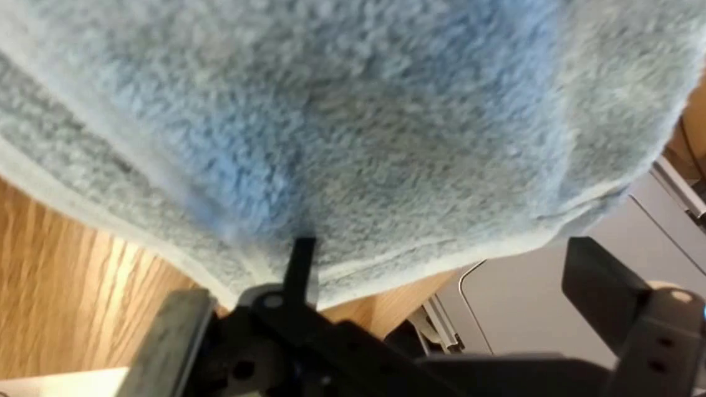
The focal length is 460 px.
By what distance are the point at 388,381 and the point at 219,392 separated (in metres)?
0.040

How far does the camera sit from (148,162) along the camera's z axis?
4.66 inches

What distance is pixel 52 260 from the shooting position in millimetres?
152

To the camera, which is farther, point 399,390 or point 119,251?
point 119,251

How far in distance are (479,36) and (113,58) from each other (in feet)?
0.282

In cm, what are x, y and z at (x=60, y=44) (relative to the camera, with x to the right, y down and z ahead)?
(-6.2, -3.3, 9.9)

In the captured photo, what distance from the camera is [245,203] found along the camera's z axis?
0.438 ft

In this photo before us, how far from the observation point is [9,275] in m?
0.150

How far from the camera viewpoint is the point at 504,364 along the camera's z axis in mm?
88

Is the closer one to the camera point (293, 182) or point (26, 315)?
point (293, 182)

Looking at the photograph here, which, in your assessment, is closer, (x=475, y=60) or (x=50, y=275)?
(x=475, y=60)

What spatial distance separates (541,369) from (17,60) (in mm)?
123

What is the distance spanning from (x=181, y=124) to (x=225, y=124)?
10 mm

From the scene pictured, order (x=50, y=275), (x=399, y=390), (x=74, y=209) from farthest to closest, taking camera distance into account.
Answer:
(x=50, y=275)
(x=74, y=209)
(x=399, y=390)

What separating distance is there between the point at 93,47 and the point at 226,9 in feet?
0.098

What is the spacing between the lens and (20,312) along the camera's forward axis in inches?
6.54

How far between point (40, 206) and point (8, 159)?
0.027 meters

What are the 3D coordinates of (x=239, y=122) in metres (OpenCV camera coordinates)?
(-0.029, -0.020, 0.119)

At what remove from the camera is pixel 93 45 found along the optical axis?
0.331ft

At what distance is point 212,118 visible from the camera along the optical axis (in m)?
0.116

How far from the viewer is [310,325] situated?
0.103 m

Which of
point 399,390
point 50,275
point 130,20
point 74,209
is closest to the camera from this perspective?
point 399,390

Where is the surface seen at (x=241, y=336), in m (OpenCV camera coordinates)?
(-0.025, 0.031, 0.104)
